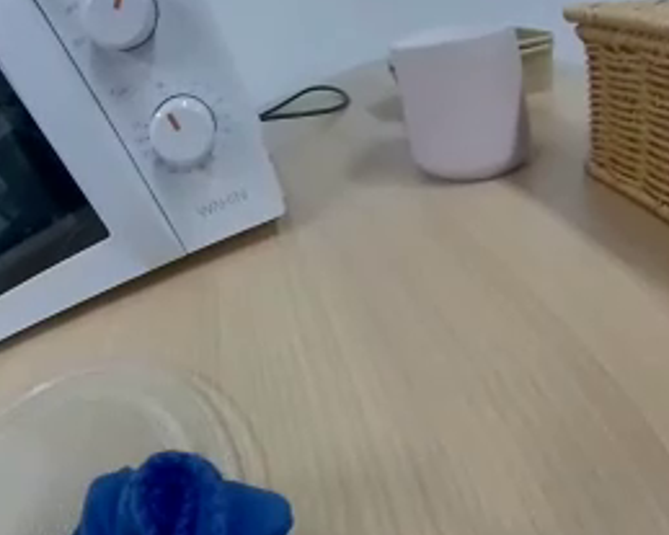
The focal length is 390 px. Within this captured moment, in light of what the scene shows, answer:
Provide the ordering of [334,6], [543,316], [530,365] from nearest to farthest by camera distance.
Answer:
[530,365], [543,316], [334,6]

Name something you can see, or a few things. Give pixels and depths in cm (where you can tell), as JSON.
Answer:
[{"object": "counter", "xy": [528, 383], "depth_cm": 15.2}, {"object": "blue cloth", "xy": [182, 515]}, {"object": "microwave", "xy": [11, 148], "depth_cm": 20.9}]

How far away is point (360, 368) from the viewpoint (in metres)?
0.175

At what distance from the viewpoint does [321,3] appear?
77.5cm

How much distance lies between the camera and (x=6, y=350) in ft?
0.931

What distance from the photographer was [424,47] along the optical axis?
0.246 metres

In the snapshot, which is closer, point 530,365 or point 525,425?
point 525,425

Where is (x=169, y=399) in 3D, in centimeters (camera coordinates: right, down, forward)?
(-8.3, 6.7, 18.1)

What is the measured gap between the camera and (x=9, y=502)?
134 millimetres

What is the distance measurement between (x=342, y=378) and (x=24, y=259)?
26.3cm

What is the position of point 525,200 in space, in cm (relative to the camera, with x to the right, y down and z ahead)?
(12.1, -4.4, 25.8)

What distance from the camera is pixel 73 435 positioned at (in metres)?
0.170

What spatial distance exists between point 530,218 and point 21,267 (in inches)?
14.20

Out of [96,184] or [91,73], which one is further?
[96,184]

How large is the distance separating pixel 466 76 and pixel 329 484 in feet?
0.781

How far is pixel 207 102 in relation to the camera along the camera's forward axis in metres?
0.229

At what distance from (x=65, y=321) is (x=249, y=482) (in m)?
0.261

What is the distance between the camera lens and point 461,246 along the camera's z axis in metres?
0.234
